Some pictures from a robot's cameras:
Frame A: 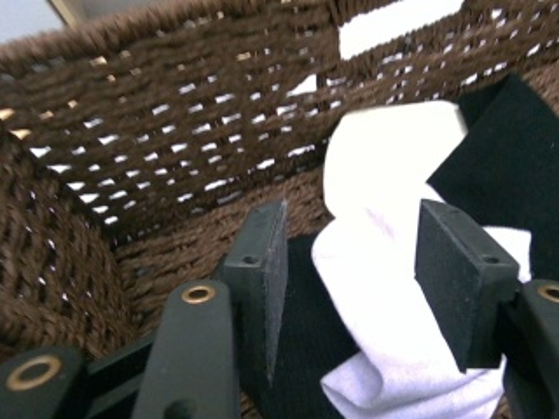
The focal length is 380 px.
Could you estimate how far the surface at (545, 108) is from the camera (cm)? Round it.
17
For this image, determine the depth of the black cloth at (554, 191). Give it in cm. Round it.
17
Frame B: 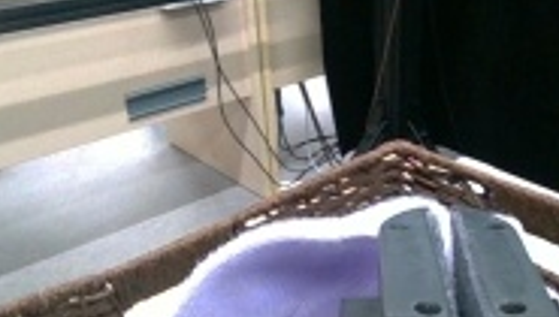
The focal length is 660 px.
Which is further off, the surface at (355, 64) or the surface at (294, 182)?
surface at (294, 182)
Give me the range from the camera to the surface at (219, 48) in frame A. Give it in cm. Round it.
16
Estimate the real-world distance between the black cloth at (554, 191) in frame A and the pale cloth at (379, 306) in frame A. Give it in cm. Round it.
10
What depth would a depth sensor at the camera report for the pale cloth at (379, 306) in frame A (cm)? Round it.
16
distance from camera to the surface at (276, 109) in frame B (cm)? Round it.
191
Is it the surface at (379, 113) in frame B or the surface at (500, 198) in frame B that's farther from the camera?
surface at (379, 113) in frame B
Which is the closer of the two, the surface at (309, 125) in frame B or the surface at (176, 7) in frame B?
surface at (176, 7) in frame B
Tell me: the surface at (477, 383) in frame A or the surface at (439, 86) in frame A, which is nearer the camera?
surface at (477, 383) in frame A
